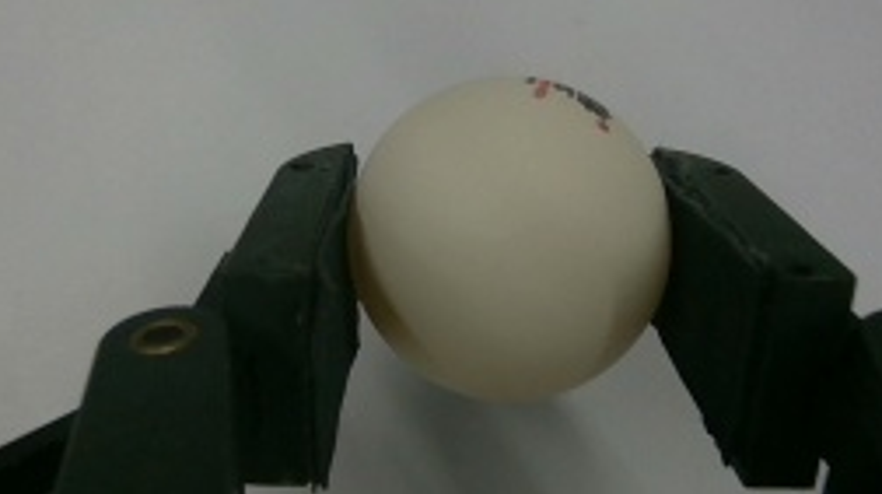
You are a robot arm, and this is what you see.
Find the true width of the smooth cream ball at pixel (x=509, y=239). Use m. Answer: 0.033 m
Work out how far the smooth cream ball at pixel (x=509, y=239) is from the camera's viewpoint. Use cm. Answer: 6.8 cm
